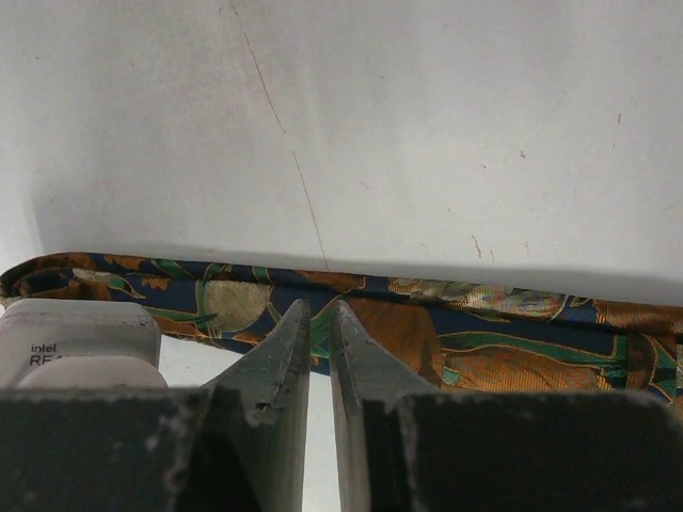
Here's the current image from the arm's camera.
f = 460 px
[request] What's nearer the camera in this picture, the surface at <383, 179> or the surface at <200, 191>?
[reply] surface at <383, 179>
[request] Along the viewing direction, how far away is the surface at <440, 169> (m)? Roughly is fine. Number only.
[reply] 0.18
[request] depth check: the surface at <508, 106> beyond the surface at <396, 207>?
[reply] no
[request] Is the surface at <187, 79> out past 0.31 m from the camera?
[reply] no
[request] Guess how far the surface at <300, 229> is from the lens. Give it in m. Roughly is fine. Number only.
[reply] 0.21
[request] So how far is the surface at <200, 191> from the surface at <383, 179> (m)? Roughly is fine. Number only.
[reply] 0.10
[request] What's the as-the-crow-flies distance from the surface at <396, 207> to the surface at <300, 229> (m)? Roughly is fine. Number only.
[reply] 0.05
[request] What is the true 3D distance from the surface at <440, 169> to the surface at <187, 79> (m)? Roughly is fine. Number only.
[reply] 0.13
